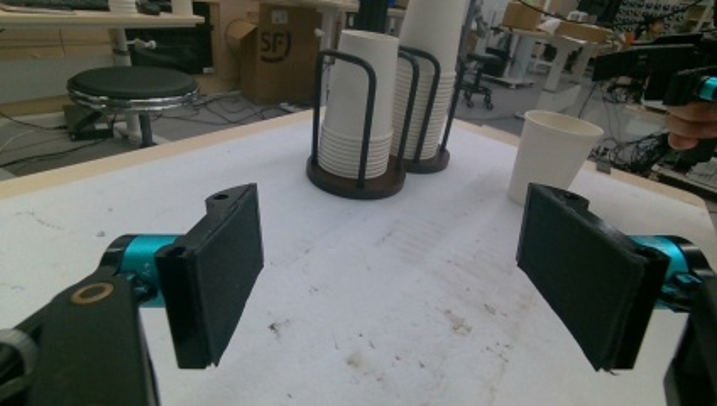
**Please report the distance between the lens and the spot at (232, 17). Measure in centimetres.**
255.2 centimetres

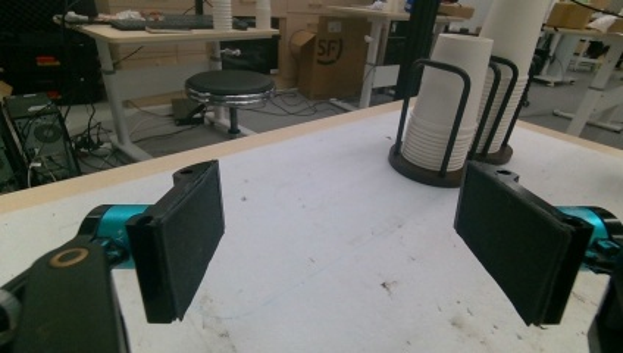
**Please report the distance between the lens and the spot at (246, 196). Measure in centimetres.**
31.9 centimetres

